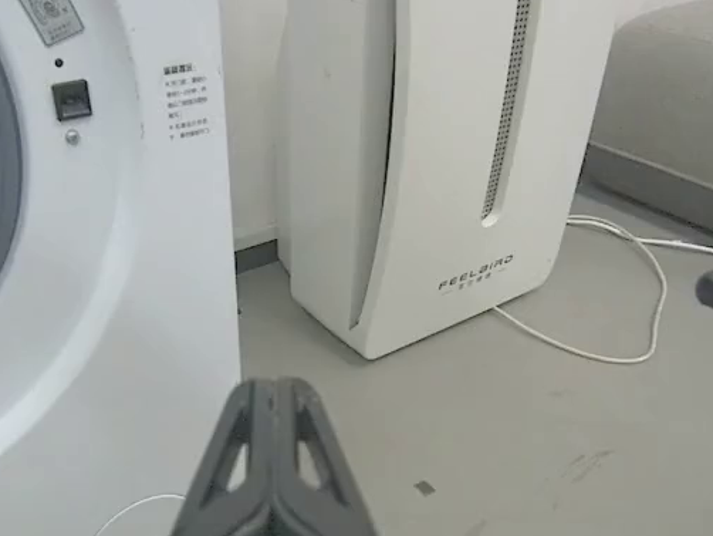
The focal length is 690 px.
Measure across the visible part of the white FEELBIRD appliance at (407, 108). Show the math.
Physical span ≈ 40.8 cm
Edge pixels: (284, 105), (592, 114)
Span in pixels = sqrt((592 - 284)^2 + (114 - 105)^2) = 308 px
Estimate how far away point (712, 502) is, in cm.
77.2
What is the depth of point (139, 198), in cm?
46.5
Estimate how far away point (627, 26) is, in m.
1.20
